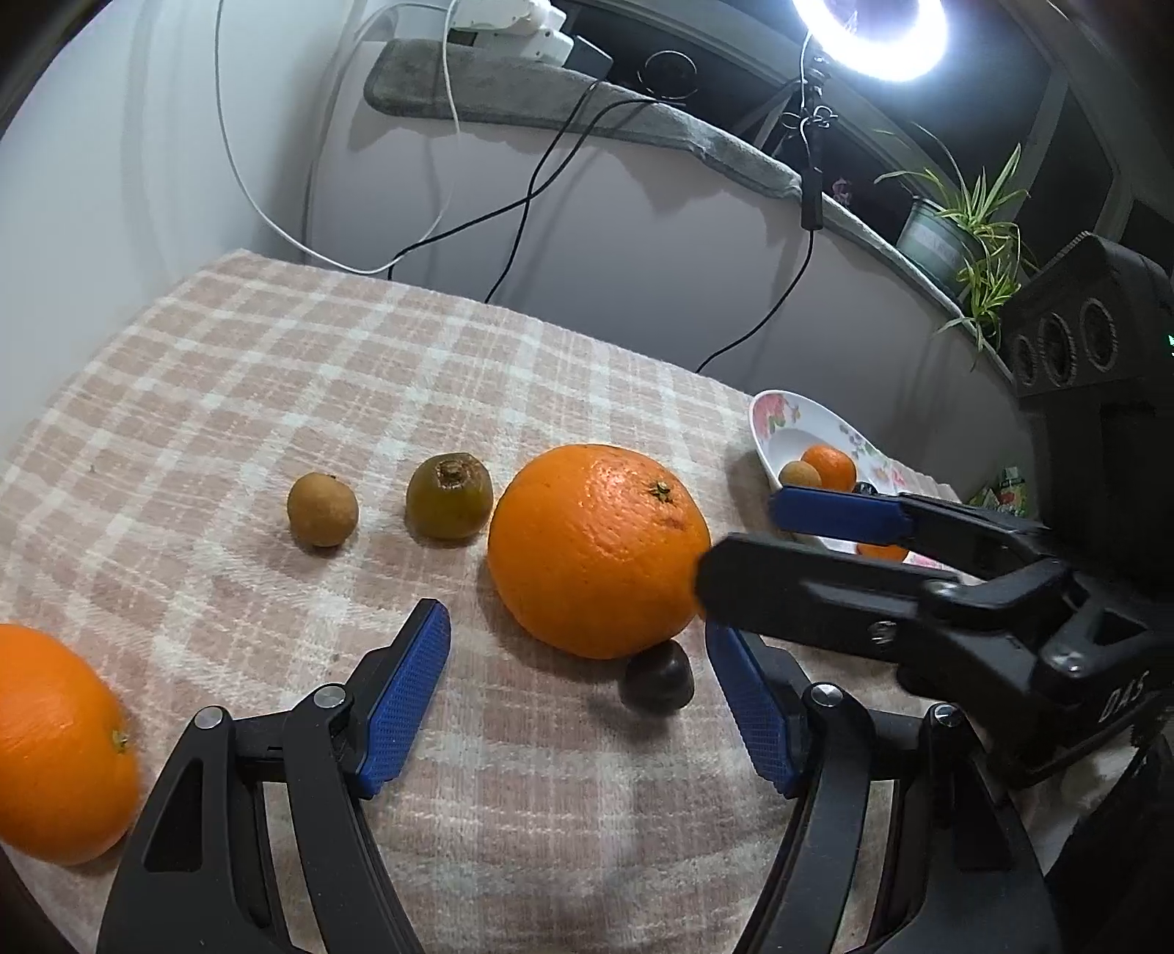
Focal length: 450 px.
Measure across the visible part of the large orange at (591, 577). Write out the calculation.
Real size ≈ 6.5 cm
Edges: (575, 654), (618, 448)
Size in the image = √((618 − 575)² + (654 − 448)²) = 210 px
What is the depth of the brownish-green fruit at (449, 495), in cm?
16.0
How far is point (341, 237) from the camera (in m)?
0.382
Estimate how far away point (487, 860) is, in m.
0.091
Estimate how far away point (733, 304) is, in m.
0.453
